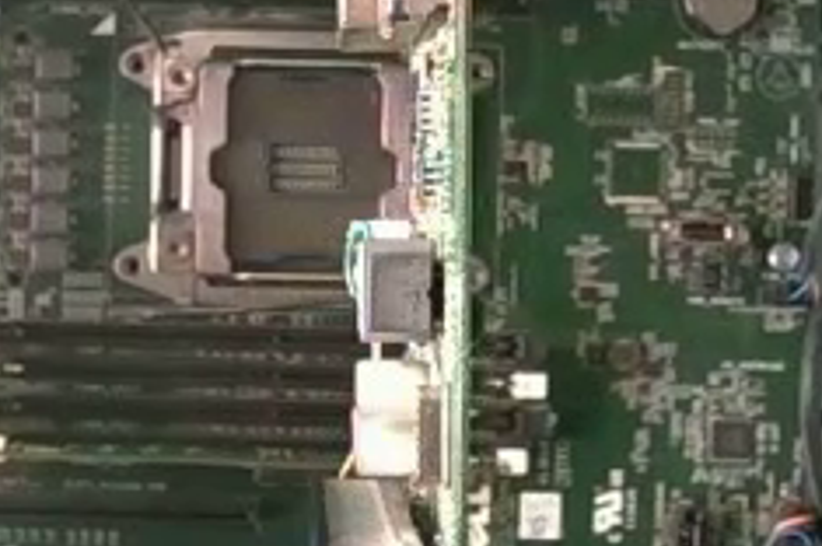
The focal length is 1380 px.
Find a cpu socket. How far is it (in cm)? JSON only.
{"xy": [281, 134], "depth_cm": 37.9}
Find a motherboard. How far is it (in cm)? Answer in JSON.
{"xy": [89, 211], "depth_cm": 38.0}
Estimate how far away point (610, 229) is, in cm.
38.4
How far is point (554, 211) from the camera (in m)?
0.383
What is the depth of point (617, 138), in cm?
38.3
